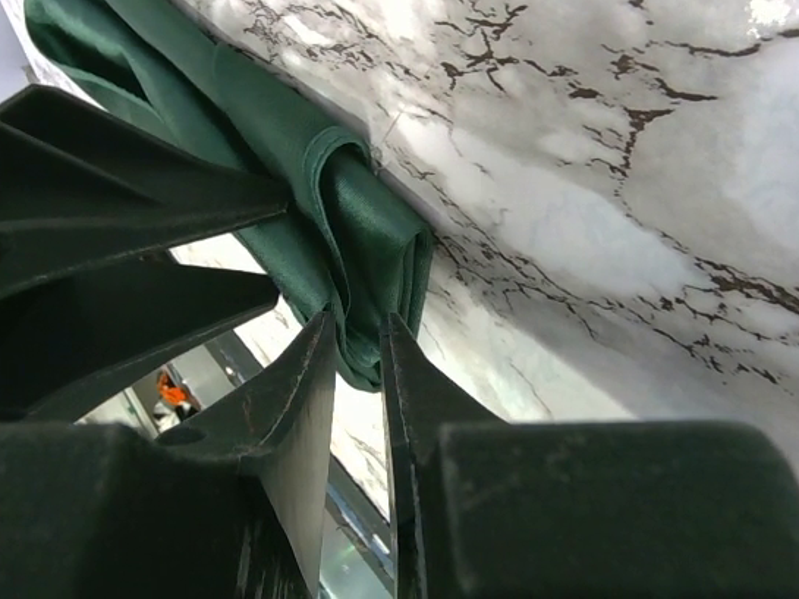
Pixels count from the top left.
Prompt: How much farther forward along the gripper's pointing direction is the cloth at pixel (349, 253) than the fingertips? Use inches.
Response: 1.0 inches from the fingertips.

